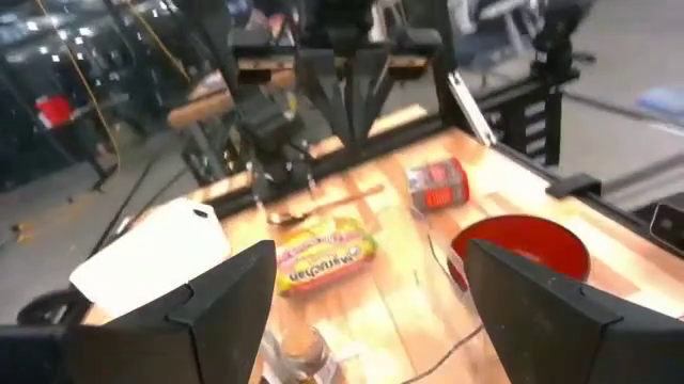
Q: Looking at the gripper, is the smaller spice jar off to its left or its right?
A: left
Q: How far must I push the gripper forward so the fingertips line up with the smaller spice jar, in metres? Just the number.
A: 0.144
